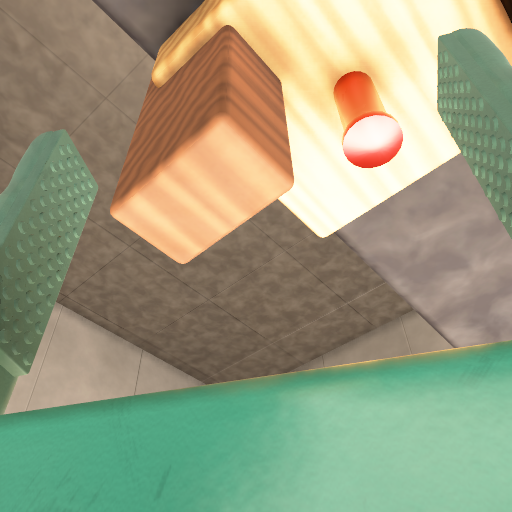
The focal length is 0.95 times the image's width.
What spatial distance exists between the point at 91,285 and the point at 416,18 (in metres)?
1.578

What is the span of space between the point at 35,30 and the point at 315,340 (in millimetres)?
1373

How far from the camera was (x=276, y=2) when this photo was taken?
236 millimetres

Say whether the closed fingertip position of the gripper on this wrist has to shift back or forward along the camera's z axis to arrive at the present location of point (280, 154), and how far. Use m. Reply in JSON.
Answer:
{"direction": "forward", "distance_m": 0.058}

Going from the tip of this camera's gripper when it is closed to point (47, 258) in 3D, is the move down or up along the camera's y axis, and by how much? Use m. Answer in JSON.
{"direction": "down", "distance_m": 0.040}

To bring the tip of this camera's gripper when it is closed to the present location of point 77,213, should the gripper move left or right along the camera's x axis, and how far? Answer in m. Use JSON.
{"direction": "left", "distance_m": 0.049}

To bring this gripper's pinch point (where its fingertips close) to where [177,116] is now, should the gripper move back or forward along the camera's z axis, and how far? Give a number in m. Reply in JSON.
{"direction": "forward", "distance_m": 0.069}

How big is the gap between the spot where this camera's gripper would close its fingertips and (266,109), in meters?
0.079

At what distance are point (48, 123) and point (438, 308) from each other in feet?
3.688

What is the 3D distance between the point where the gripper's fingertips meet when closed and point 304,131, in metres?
0.150

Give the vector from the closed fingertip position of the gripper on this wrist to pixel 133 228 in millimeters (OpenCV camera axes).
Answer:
(-51, 27, 68)

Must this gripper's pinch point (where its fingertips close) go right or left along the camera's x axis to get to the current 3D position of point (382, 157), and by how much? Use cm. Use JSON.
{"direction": "right", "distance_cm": 6.2}

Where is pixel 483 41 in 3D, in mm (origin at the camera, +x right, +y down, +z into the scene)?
(54, -51, 116)

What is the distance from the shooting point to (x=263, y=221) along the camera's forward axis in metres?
1.488

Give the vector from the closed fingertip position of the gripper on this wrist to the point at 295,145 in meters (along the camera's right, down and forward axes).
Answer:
(0.025, -0.027, 0.150)

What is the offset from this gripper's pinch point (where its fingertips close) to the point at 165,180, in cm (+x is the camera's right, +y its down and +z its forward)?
(-3.4, 0.9, 5.1)

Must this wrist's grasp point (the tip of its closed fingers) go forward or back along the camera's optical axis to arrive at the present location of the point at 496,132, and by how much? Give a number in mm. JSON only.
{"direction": "back", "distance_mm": 44}

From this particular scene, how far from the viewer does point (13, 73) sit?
1.159m

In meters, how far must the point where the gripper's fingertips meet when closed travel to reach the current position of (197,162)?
0.050

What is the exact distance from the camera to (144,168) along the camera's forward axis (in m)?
0.201
